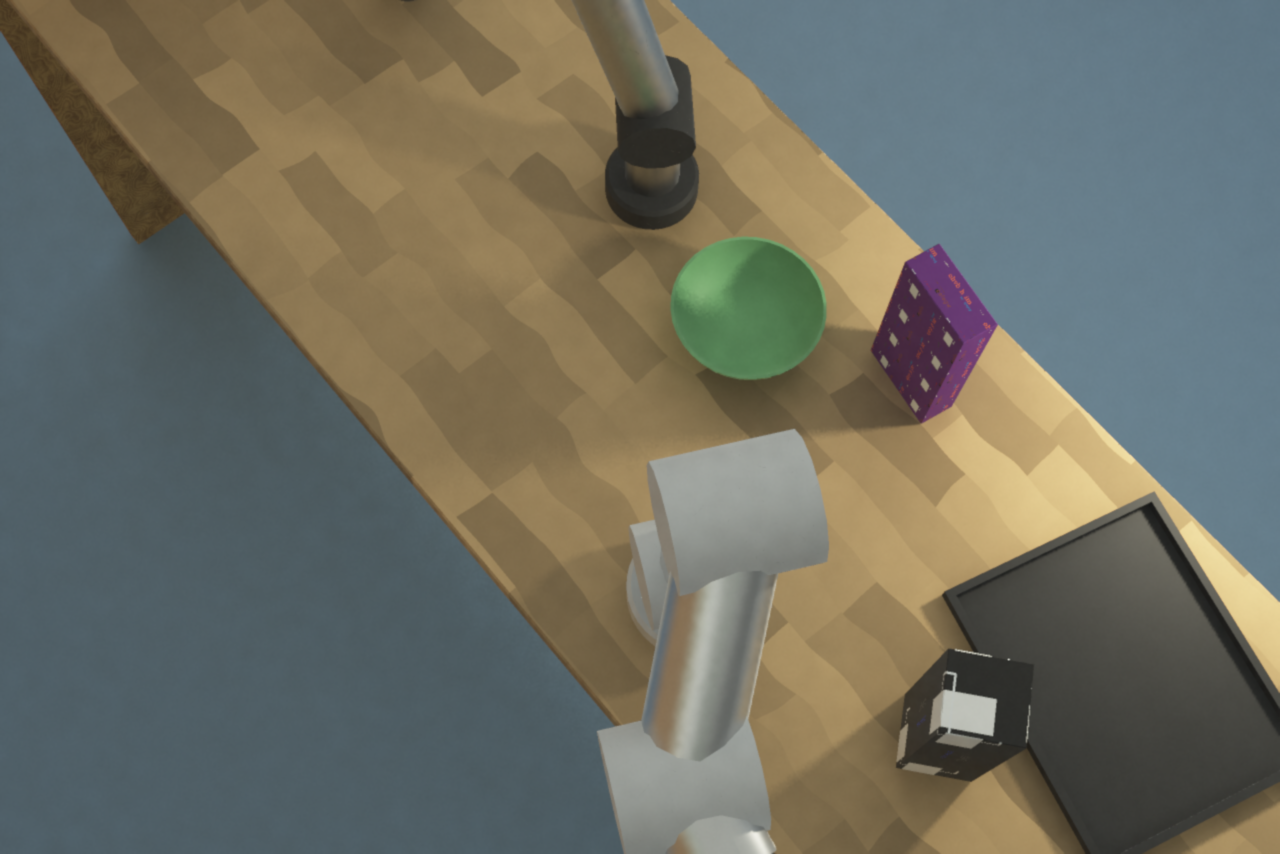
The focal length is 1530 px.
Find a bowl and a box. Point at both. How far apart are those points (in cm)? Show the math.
Bowl: pixel (748, 308), depth ≈ 149.0 cm
Box: pixel (965, 715), depth ≈ 116.4 cm
Offset across the image ≈ 36.4 cm
Depth offset = 149.0 − 116.4 = 32.6 cm
Distance = √(offset across the image² + depth offset²) = √(36.4² + 32.6²) = 48.9 cm
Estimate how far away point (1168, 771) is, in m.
1.341
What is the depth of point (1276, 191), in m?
2.392
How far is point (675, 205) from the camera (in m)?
1.494
